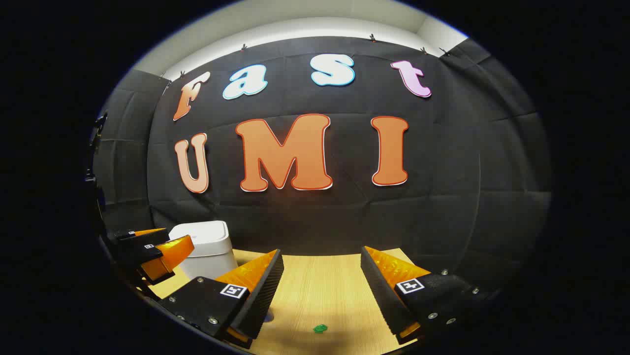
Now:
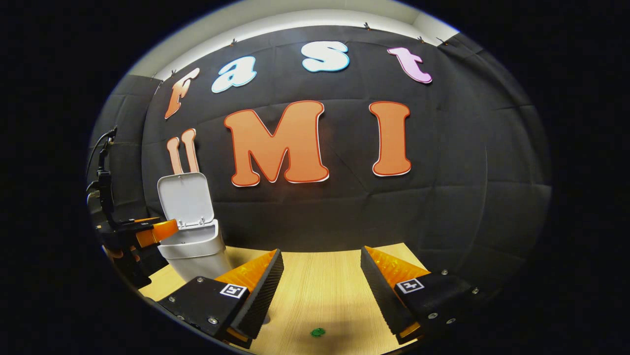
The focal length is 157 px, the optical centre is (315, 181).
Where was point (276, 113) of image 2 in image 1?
[286, 124]
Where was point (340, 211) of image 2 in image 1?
[341, 217]
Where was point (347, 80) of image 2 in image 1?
[352, 95]
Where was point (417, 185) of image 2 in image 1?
[413, 194]
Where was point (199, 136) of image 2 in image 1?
[209, 141]
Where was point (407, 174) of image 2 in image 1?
[404, 184]
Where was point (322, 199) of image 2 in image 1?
[325, 205]
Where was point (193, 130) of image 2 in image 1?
[203, 134]
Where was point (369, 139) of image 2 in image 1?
[370, 151]
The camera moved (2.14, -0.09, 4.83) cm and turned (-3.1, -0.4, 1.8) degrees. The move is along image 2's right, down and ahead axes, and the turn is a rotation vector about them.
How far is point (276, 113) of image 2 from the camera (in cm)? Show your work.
Same point in image 1: (286, 124)
Lens distortion: too large to triangulate
Depth by eye ≈ 52.0 cm
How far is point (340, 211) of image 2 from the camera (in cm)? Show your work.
Same point in image 1: (341, 217)
Lens distortion: too large to triangulate
Depth by eye ≈ 60.1 cm
